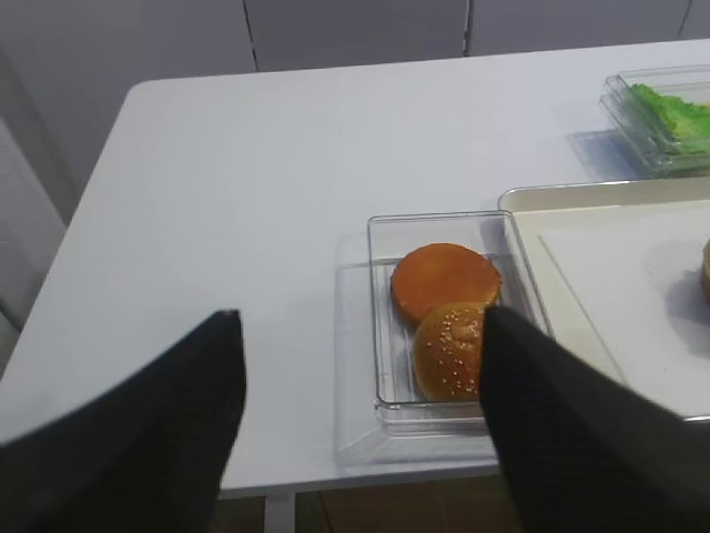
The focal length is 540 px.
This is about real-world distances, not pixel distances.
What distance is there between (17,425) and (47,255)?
2.060ft

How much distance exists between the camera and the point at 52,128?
104.2 centimetres

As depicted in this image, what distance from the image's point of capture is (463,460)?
39.1 cm

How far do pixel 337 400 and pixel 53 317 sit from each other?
28.4 cm

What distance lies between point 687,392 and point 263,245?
39.1cm

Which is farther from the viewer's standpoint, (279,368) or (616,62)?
(616,62)

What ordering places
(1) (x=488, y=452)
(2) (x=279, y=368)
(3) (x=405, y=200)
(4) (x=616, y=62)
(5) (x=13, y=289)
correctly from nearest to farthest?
1. (1) (x=488, y=452)
2. (2) (x=279, y=368)
3. (3) (x=405, y=200)
4. (4) (x=616, y=62)
5. (5) (x=13, y=289)

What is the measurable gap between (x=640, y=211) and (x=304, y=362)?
0.374m

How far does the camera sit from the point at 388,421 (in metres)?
0.368

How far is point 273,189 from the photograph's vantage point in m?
0.624

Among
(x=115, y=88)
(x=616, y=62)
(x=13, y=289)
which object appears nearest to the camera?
(x=616, y=62)

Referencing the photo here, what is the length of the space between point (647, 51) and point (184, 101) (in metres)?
0.666

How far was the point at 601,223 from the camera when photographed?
1.806ft

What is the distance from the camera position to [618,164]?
0.615 meters

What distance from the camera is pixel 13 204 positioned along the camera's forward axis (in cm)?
90.6

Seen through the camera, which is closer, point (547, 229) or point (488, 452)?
point (488, 452)

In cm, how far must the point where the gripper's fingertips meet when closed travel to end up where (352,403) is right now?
32.2

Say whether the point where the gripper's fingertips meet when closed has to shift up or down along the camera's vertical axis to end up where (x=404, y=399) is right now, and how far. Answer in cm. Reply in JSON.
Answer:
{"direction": "down", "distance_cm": 9.5}

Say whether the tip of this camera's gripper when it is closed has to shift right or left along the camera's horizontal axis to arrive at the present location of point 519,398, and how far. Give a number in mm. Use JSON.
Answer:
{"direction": "right", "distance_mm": 28}

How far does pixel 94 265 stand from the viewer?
0.553 metres

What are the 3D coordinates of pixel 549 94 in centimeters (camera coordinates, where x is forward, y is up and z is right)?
(72.6, 19.4, 25.7)

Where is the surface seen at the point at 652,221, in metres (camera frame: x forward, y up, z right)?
(0.549, 0.020, 0.297)

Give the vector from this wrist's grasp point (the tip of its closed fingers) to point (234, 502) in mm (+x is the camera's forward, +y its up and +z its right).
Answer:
(272, -159, -88)

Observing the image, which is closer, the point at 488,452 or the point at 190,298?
the point at 488,452

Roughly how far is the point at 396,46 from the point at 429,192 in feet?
1.653

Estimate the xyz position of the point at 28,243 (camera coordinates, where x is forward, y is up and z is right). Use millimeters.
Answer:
(931, -4, -557)

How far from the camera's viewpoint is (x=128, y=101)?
2.576 feet
